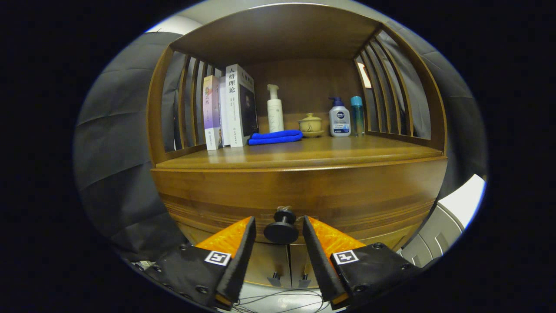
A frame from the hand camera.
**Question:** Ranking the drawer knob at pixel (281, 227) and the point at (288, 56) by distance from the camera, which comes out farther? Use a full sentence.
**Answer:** Given the drawer knob at pixel (281, 227) and the point at (288, 56), the farther one from the lens is the point at (288, 56).

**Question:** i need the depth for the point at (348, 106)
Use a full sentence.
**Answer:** The camera's distance to the point at (348, 106) comes out to 428 mm.

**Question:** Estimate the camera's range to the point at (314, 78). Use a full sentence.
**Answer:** The point at (314, 78) appears at a camera distance of 420 mm.

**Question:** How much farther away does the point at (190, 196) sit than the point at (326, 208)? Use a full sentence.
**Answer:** In this image, the point at (190, 196) is behind the point at (326, 208) by roughly 31 mm.

